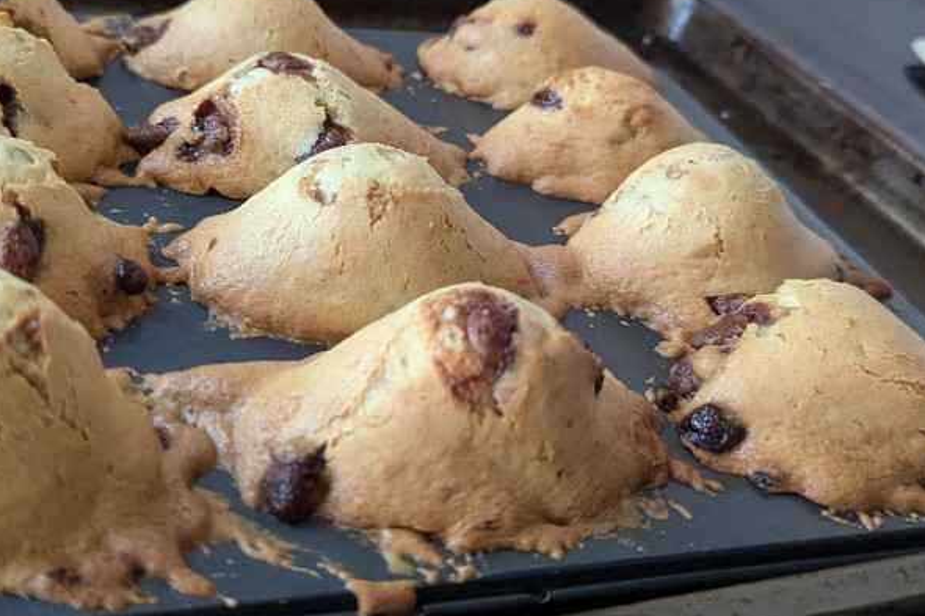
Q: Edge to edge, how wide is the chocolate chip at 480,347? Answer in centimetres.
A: 1.1cm.
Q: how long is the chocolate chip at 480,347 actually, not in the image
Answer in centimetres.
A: 1.6cm.
